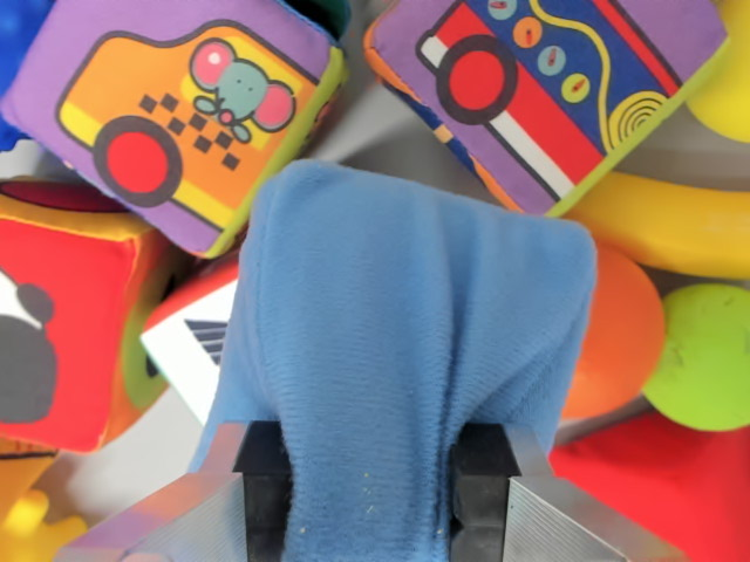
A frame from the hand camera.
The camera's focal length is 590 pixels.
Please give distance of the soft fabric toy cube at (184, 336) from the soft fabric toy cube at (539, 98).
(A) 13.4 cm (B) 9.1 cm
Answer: A
